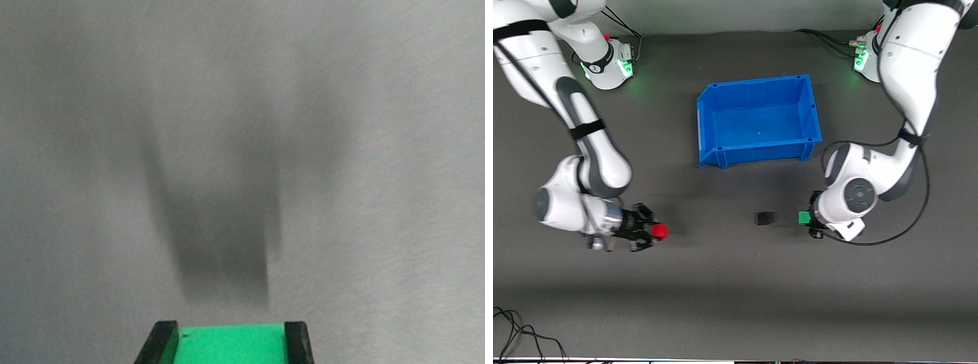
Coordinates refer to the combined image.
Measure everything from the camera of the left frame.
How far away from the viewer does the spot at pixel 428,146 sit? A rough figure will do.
Depth: 17 cm.
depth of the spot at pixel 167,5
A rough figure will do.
17 cm or so.
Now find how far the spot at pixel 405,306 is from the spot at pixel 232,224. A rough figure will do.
Just about 8 cm.
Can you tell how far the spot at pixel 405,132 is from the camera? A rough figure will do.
The depth is 17 cm.
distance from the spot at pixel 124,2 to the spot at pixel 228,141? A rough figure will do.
I'd say 6 cm.
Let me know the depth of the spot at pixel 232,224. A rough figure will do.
The spot at pixel 232,224 sits about 19 cm away.
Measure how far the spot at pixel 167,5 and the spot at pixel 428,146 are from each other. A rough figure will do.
My estimate is 11 cm.
